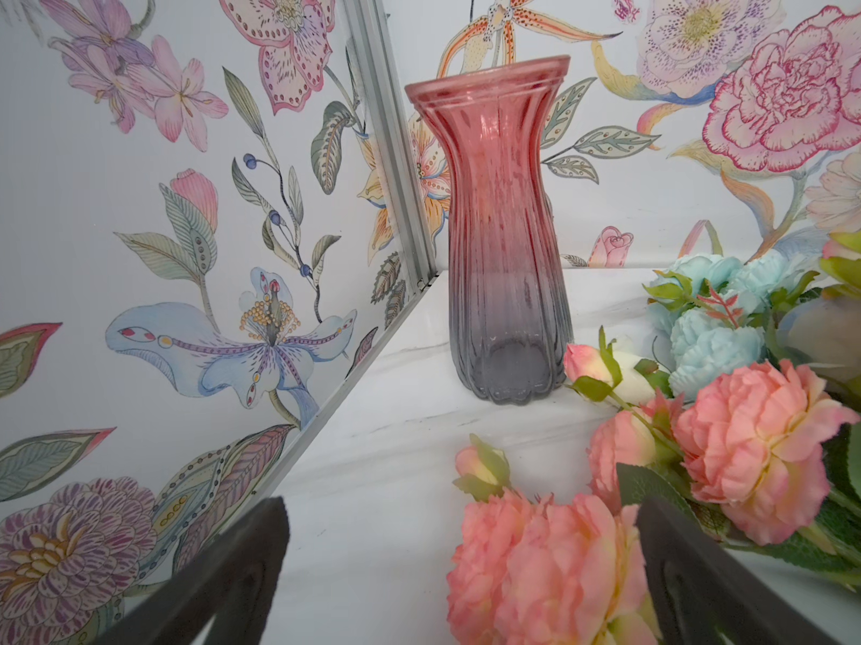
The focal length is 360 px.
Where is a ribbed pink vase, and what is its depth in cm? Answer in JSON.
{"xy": [485, 110], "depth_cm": 19.7}
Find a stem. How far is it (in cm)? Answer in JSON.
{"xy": [273, 395], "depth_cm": 34.7}
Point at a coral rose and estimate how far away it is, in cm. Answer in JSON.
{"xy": [761, 420], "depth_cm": 14.1}
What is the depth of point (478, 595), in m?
0.125
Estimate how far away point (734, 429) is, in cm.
14.4
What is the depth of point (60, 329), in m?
0.211
